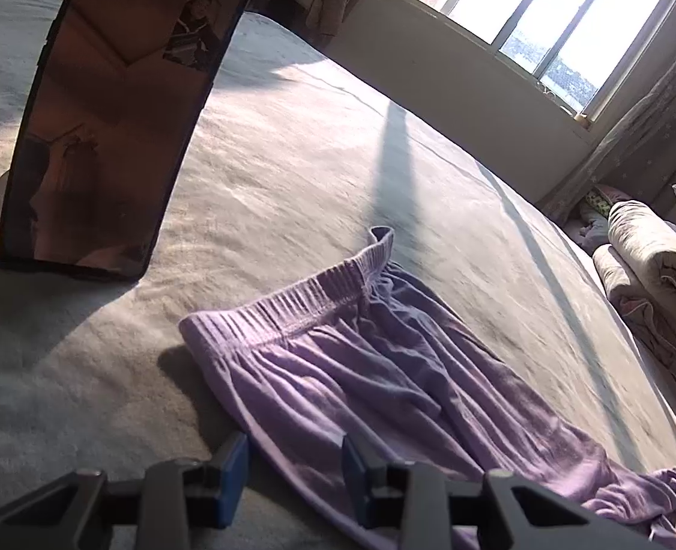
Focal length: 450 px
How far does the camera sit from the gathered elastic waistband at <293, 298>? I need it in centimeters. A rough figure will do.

Roughly 23 centimeters.

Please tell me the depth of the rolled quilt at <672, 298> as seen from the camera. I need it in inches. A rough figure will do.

About 36 inches from the camera.

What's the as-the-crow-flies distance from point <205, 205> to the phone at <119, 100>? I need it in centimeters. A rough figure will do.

Approximately 12 centimeters.

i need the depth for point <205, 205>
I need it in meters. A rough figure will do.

Maybe 0.28 meters.

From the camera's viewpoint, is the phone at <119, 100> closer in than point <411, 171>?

Yes.

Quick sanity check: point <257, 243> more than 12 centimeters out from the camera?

Yes.

